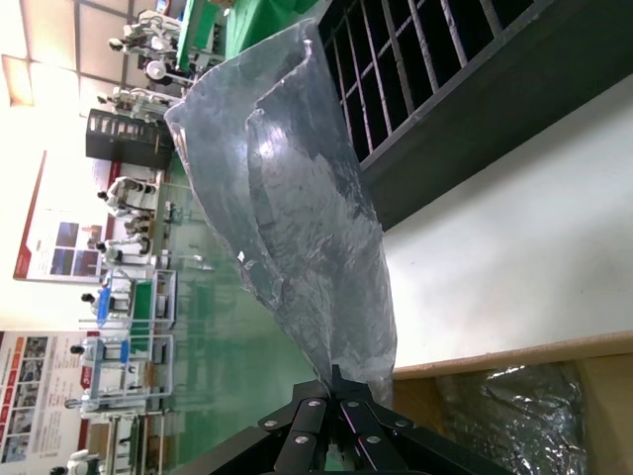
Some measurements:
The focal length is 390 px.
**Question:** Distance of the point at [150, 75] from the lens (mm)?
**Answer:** About 6023mm

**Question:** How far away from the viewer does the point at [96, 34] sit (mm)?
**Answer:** About 6101mm

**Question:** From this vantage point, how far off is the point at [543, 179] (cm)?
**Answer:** About 42.2cm

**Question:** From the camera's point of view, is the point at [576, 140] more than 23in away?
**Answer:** No

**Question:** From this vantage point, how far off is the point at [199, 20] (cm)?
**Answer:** About 434.3cm

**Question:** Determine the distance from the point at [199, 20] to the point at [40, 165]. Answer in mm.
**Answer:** About 4486mm

